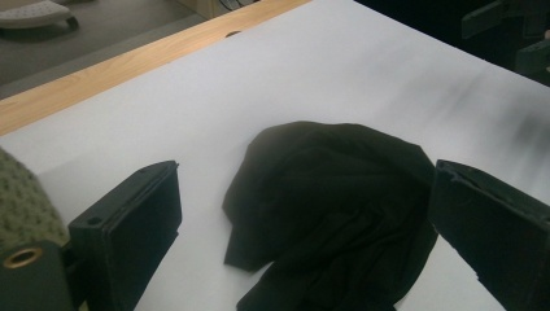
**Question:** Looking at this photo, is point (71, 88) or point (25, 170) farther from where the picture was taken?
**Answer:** Point (71, 88) is further away.

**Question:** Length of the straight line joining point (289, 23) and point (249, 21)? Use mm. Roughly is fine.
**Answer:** Just about 83mm.

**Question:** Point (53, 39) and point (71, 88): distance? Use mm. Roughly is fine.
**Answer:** Close to 1470mm.

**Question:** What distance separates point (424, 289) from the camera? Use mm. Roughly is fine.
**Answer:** It's about 241mm away.

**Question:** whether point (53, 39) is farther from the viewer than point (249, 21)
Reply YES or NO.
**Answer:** YES

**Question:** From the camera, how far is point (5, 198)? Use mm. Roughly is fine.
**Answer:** The depth is 191mm.

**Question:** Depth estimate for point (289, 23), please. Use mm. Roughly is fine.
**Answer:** 506mm, roughly.

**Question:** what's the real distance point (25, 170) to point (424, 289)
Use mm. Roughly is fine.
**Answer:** About 377mm, straight-line.

